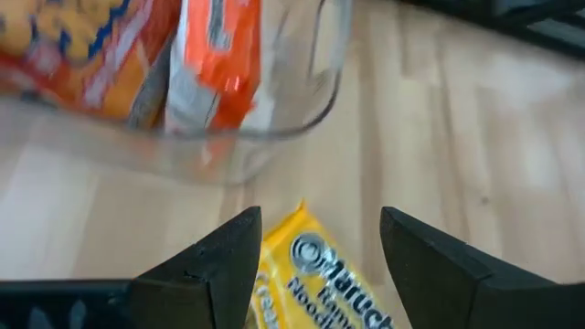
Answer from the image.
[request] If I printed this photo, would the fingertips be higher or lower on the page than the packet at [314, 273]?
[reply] In the photo, the fingertips appear higher than the packet at [314, 273].
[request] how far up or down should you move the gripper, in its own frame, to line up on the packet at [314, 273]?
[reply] You'd move 6.0 centimeters down.
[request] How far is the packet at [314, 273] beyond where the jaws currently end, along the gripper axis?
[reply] 4.2 centimeters ahead.
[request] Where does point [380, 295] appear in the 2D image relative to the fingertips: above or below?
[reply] In the 2D image, point [380, 295] is below the fingertips.
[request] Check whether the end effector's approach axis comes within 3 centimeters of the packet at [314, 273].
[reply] No
